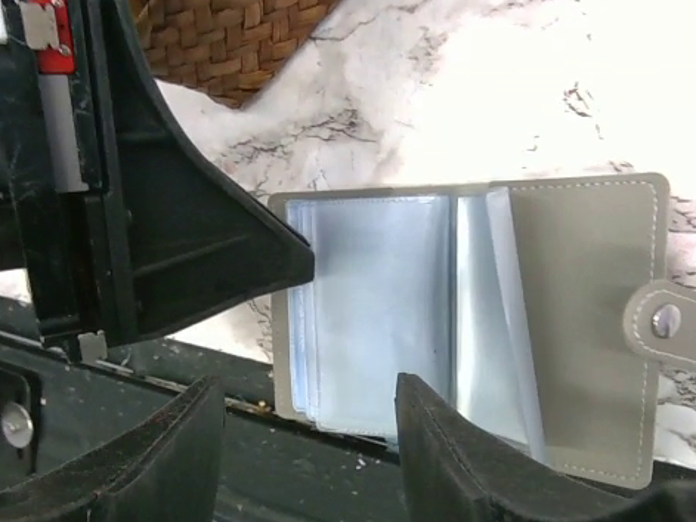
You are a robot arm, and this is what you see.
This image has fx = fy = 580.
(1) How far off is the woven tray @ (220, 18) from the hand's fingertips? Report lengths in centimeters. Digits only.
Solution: 14.1
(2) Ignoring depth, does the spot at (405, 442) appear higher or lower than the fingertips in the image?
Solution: lower
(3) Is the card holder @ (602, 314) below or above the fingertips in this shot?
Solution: above
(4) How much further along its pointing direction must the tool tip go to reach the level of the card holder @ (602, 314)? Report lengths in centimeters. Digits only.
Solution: 5.3
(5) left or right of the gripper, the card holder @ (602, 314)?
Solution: right
